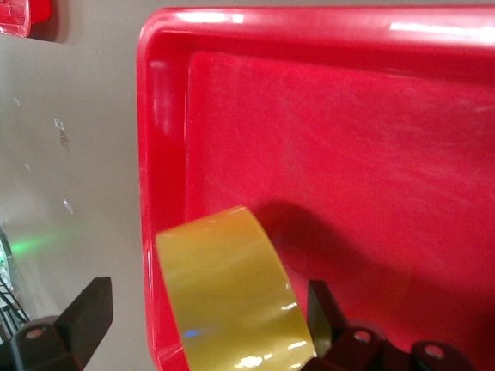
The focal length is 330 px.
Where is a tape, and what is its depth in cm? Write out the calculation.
Pixel: (237, 313)
Edge pixels: (175, 319), (288, 281)
Apparent span = √((288 - 175)² + (319 - 281)²) = 119 px
True span ≈ 5.0 cm
Depth = focal length × true span / apparent span = 330 × 5.0 / 119 = 13.9 cm
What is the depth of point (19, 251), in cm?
90.5
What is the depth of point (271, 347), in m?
0.14
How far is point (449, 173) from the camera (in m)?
0.13
